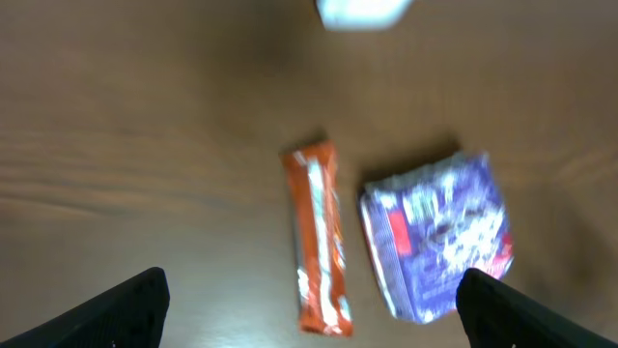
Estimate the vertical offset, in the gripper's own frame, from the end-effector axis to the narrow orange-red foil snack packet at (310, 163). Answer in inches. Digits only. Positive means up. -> -1.8
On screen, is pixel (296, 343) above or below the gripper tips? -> below
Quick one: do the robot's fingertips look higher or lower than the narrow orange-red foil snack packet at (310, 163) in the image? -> lower
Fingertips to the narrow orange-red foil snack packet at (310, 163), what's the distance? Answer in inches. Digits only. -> 7.8
